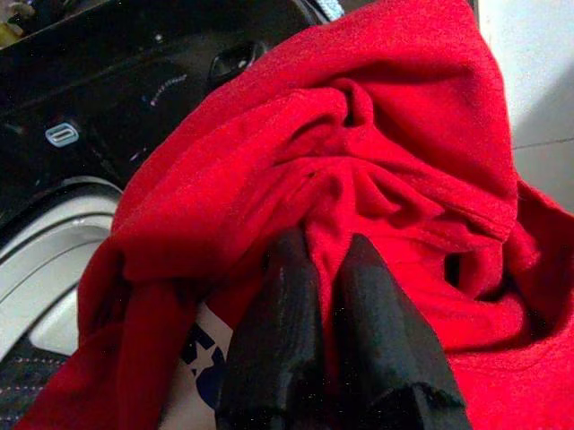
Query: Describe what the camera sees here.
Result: Two dark gripper fingers are at a bunched-up piece of red fabric, which fills most of the view. Part of a white area with a dark blue star design shows near the bottom. Behind the cloth are a glossy black surface on the left, a curved grey and white part below it, and a pale surface at the upper right.
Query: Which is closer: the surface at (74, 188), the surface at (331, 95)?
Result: Pretty sure it's the surface at (331, 95).
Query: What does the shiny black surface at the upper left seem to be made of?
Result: It looks like glossy plastic.
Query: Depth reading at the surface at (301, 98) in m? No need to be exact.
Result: Depth: 0.09 m.
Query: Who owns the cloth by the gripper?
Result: The photo can't tell me that.
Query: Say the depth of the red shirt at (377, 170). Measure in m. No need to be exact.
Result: 0.10 m, roughly.
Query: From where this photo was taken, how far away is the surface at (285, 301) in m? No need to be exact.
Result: The surface at (285, 301) sits about 0.07 m away.
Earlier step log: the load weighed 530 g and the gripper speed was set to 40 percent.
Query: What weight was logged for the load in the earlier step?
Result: The logged weight of the load was 530 g.
